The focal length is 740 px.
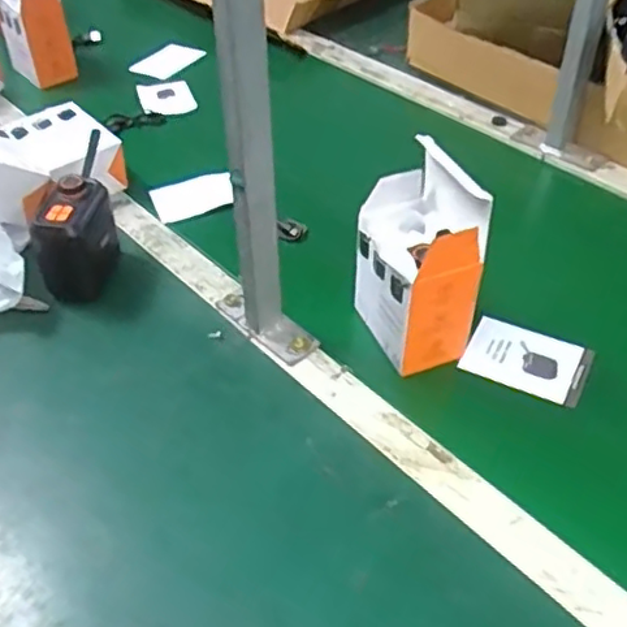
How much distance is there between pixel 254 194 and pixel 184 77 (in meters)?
0.533

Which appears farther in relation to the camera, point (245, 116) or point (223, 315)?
point (223, 315)

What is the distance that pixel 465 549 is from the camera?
1.696ft

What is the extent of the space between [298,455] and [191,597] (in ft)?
0.464

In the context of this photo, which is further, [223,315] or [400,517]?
[223,315]

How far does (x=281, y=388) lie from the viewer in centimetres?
62.9

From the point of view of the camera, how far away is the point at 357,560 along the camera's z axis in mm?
514

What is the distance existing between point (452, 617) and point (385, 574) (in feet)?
0.163

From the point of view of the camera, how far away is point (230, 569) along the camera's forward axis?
0.511 meters

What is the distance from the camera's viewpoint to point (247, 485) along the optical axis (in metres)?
0.565

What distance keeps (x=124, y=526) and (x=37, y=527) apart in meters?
0.064

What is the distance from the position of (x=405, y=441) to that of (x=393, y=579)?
0.117m

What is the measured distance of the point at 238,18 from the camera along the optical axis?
488 mm

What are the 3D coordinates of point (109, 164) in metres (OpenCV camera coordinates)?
(-0.222, -0.162, 0.790)

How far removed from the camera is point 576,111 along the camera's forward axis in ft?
2.788

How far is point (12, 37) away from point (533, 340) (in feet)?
2.632

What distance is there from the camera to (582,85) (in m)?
0.830

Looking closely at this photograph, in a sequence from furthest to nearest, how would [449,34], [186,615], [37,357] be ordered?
[449,34] → [37,357] → [186,615]

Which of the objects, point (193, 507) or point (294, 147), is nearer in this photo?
point (193, 507)

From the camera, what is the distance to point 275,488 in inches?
22.16

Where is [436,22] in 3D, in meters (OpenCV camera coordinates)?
(0.156, -0.374, 0.973)

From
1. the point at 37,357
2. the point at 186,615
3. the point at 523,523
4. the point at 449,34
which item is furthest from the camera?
the point at 449,34

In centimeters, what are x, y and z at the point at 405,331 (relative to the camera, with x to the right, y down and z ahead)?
(7.4, 1.5, 61.1)
